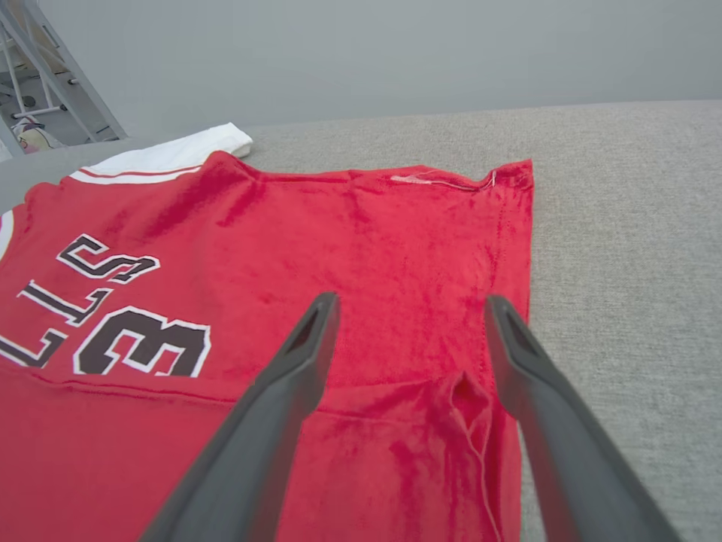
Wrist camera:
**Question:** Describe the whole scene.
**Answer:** A red cloth item, which looks like a sports jersey, is spread over a grey textured surface, with bold black characters outlined in white on its left side. Two grey gripper fingers reach in from the bottom, and a fold of the fabric sticks up between them. A plain grey backdrop runs along the top, with some light-coloured metal framing in the upper left corner.

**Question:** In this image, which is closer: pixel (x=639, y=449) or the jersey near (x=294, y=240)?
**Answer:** pixel (x=639, y=449)

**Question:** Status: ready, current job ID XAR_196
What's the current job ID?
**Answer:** XAR_196

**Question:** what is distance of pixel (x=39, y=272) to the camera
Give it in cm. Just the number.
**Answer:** 25.1

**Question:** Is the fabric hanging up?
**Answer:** No, it's lying flat.

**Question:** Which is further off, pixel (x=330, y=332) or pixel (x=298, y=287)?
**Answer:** pixel (x=298, y=287)

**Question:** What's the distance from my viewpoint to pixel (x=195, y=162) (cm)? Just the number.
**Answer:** 31.9

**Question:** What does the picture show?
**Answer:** A red piece of fabric with black and white lettering lies on a grey surface in front of two gripper fingers.

